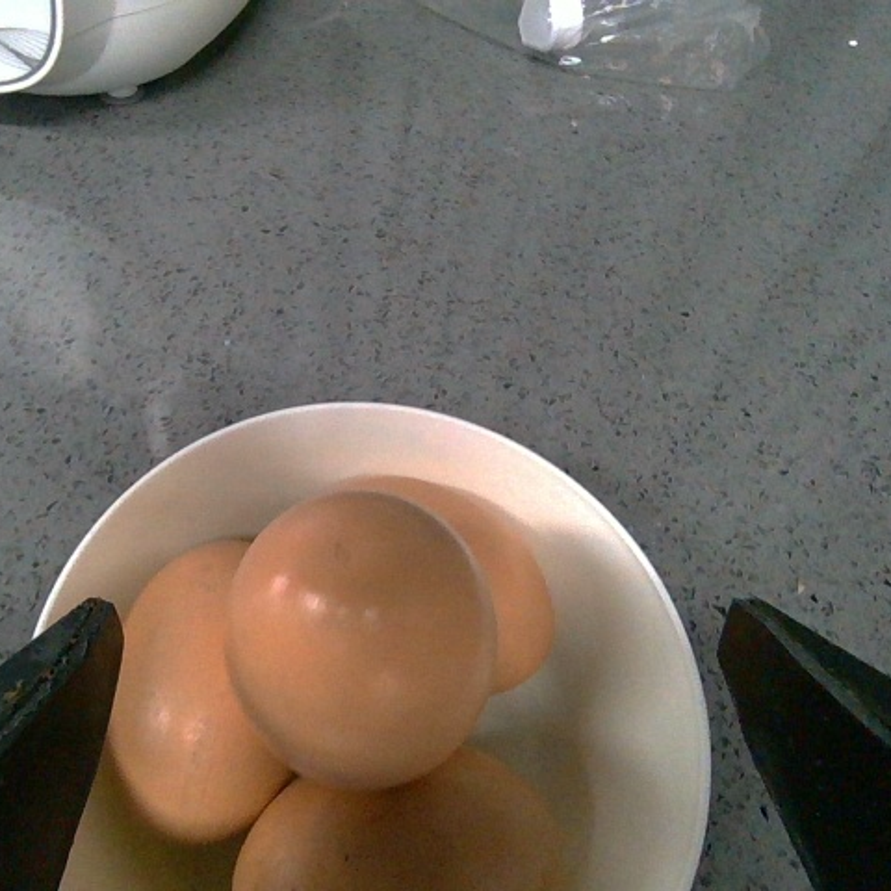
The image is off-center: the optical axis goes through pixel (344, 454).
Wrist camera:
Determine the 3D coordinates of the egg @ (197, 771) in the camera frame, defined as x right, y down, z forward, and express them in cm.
(-2.5, 5.3, 12.3)

